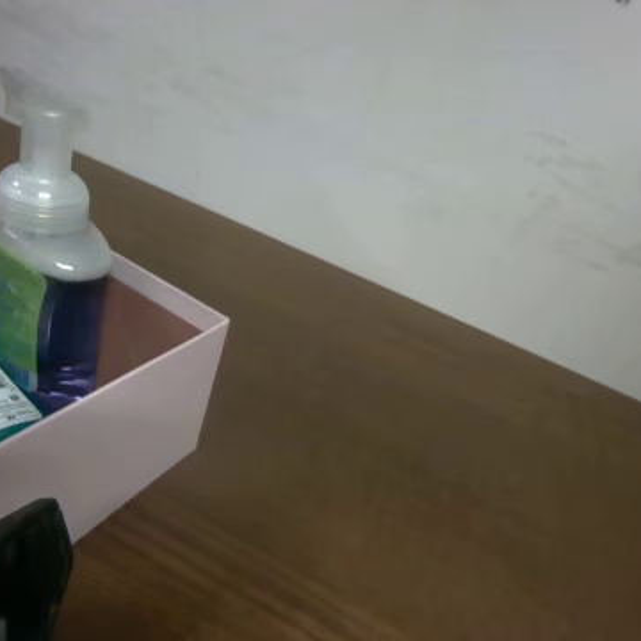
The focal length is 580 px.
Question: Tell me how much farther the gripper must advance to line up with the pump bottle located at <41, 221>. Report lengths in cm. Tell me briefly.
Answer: The approach-axis offset between the TCP and the pump bottle located at <41, 221> is 19.8 centimeters.

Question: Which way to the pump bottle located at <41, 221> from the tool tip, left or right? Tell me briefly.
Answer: Relative to the end effector, the pump bottle located at <41, 221> falls on the left.

